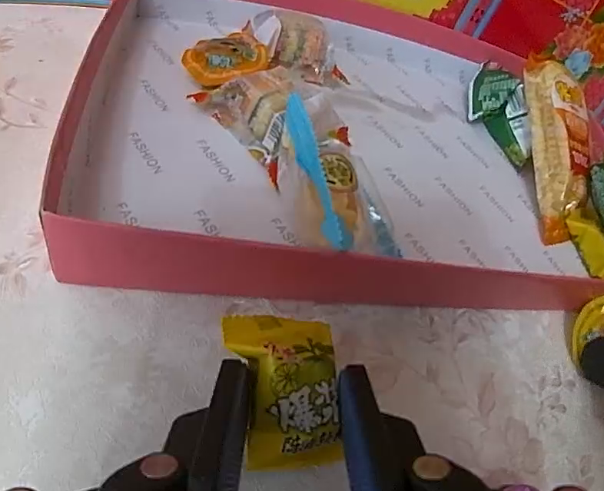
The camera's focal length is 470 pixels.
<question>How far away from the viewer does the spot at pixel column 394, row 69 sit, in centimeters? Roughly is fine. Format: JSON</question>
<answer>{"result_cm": 26}</answer>
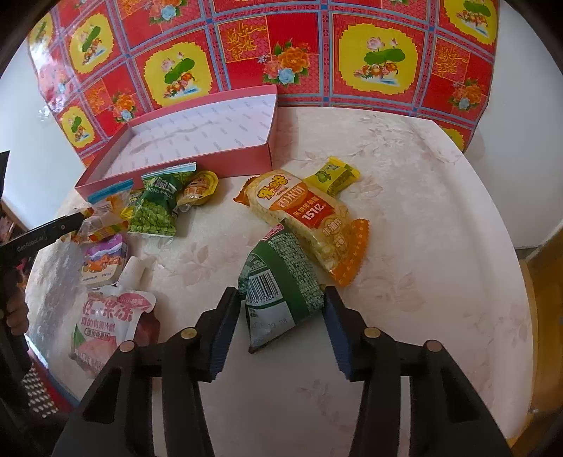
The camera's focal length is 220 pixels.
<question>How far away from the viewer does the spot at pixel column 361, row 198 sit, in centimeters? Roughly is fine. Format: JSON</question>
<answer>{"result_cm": 17}</answer>
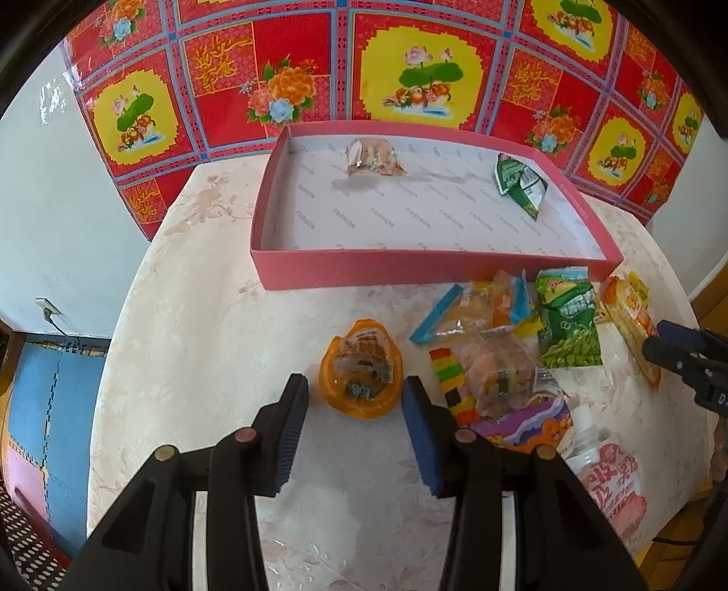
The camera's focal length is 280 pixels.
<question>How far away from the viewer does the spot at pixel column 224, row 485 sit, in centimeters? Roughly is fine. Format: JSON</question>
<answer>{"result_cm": 5}</answer>
